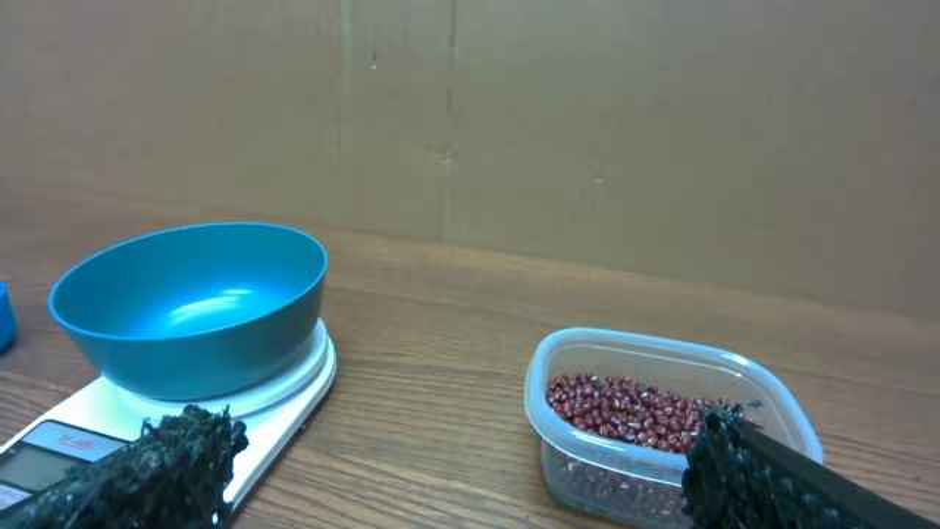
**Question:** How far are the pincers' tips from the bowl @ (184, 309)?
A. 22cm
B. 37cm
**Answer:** B

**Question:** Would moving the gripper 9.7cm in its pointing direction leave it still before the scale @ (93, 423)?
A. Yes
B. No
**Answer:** A

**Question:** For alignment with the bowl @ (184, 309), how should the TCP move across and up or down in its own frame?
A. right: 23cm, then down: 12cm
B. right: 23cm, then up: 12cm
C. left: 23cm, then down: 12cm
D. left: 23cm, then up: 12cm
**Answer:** C

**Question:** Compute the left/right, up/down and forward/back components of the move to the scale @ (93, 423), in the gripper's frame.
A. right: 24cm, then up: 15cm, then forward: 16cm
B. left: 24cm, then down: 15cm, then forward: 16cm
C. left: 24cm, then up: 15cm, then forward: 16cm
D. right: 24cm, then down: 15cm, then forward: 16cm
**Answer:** B

